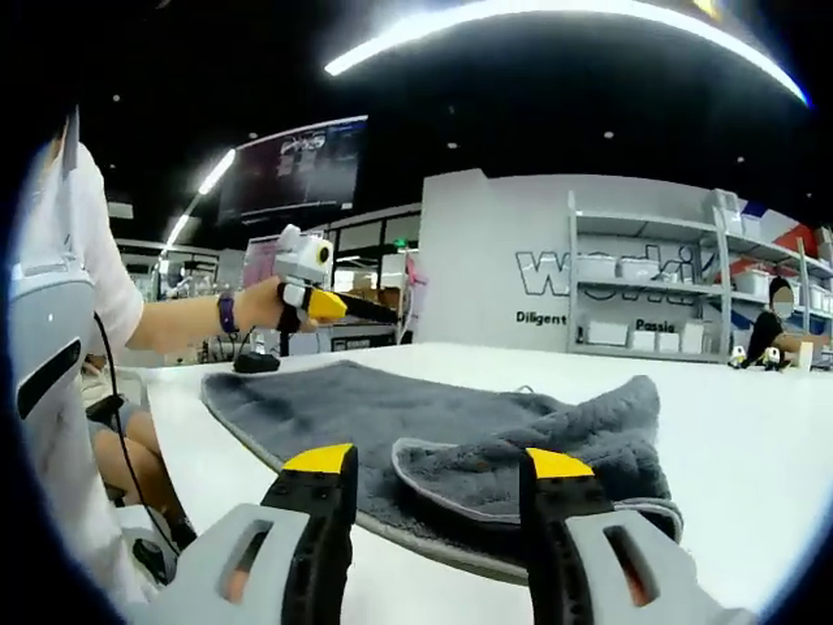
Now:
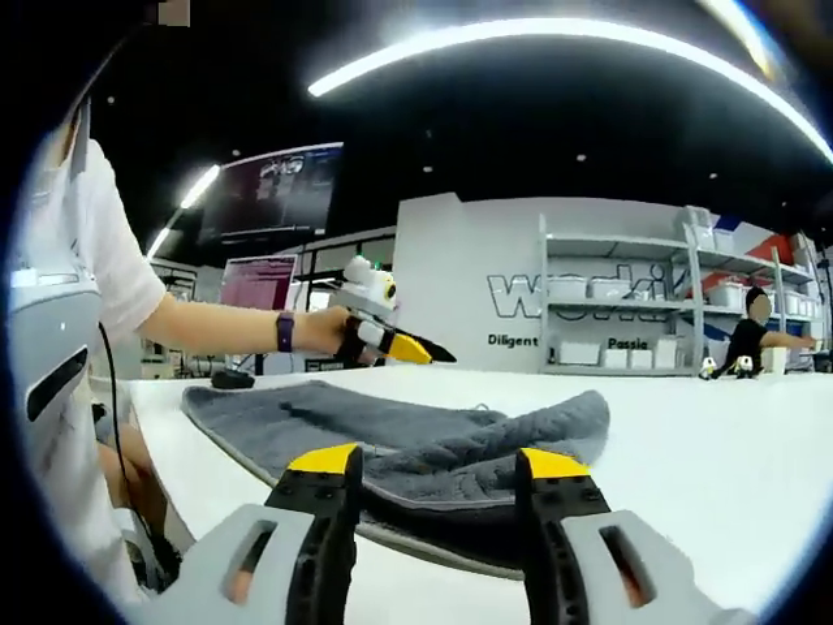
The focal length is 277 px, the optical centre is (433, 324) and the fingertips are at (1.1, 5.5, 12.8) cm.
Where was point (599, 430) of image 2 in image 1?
[650, 418]
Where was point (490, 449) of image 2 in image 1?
[552, 441]
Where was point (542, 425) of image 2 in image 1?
[603, 414]
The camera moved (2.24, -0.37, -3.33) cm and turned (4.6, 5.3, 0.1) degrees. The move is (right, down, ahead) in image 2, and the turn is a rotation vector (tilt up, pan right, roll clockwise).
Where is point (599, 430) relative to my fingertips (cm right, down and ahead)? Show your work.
Same point in image 1: (650, 418)
Lens distortion: too large to triangulate
Depth ~ 28.5 cm
Right of the camera ~ 20.8 cm
Down from the camera ~ 13.3 cm
Offset = (right, down, depth) - fingertips = (20.8, 13.3, 28.5) - (1.1, 5.5, 12.8) = (19.7, 7.8, 15.7) cm
Is that point where the fingertips would close? no
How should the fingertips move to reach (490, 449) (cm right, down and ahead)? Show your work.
Same point in image 1: (552, 441)
Lens distortion: too large to triangulate
Depth ~ 22.5 cm
Right of the camera ~ 5.0 cm
Down from the camera ~ 11.1 cm
Offset = (right, down, depth) - fingertips = (5.0, 11.1, 22.5) - (1.1, 5.5, 12.8) = (3.9, 5.6, 9.7) cm
Is that point where the fingertips would close? no
